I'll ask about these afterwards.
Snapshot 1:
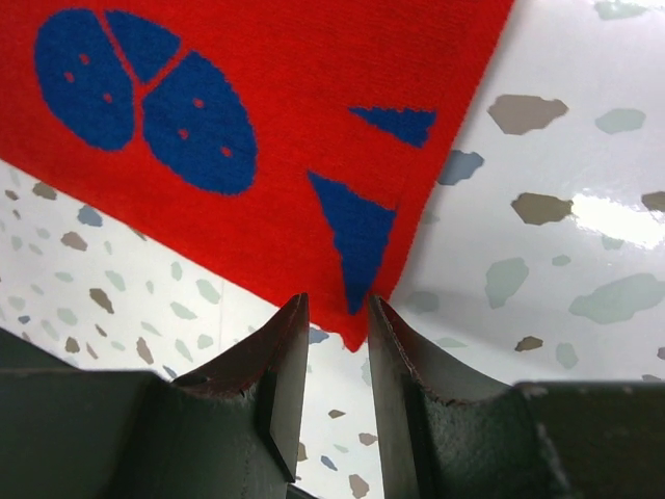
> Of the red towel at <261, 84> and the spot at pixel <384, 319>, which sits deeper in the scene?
the red towel at <261, 84>
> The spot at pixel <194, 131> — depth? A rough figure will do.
16 centimetres
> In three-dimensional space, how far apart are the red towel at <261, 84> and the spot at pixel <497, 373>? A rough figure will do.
14 centimetres
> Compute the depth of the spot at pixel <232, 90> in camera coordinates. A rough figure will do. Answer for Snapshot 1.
15 centimetres
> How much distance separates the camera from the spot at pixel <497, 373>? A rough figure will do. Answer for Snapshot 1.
16 centimetres
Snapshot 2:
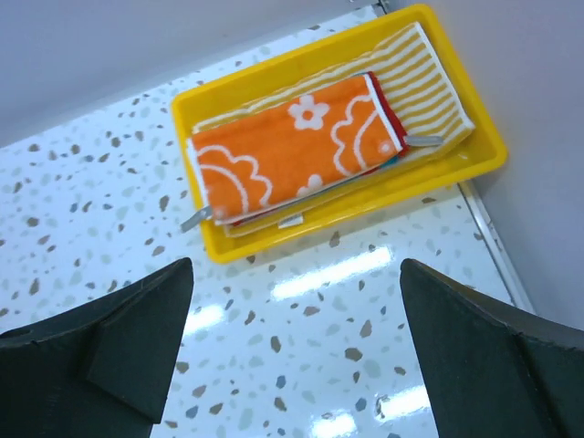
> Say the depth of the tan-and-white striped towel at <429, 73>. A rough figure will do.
47 centimetres
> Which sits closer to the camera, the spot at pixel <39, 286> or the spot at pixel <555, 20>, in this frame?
the spot at pixel <555, 20>
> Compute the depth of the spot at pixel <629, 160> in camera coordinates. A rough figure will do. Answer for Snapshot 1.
12 centimetres
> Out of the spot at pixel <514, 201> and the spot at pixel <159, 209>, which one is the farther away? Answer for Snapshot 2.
the spot at pixel <159, 209>
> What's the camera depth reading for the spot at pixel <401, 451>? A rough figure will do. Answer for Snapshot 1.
7 centimetres
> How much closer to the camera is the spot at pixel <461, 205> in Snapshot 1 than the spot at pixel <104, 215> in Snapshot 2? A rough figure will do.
40 centimetres
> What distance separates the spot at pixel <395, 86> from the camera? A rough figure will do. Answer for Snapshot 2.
49 centimetres
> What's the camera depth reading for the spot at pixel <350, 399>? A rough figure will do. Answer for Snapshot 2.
43 centimetres
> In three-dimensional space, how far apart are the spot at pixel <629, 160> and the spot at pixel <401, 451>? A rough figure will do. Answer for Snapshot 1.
11 centimetres
